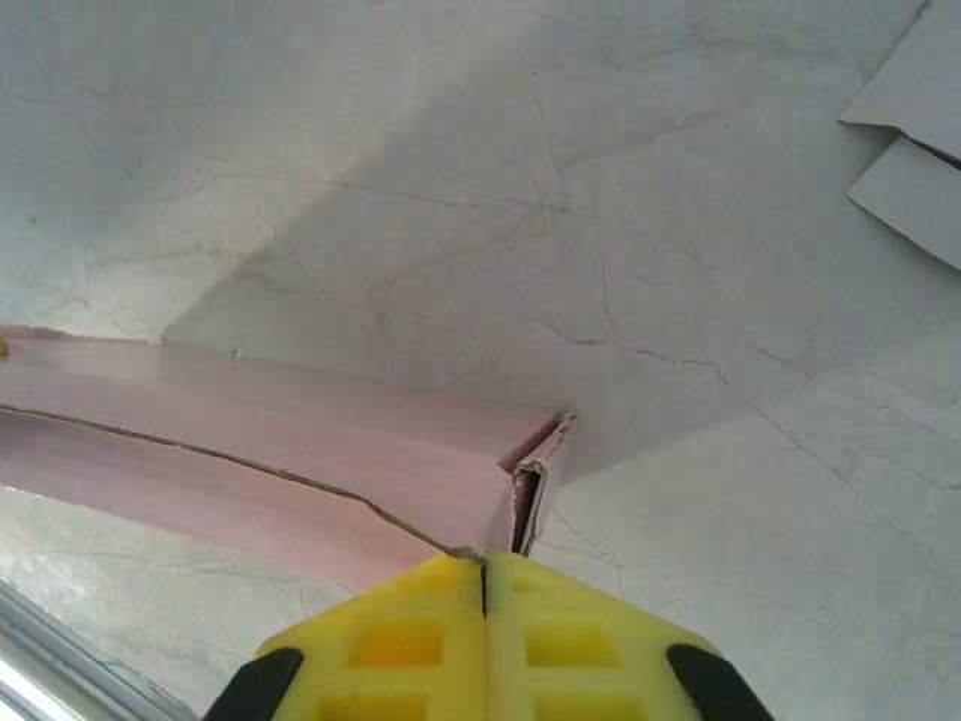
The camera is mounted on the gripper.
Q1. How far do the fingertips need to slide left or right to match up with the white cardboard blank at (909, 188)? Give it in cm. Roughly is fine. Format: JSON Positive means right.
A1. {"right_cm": 15}

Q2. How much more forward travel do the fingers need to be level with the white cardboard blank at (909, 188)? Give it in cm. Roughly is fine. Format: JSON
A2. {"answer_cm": 14}

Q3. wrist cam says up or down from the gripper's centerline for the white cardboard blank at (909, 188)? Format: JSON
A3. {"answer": "up"}

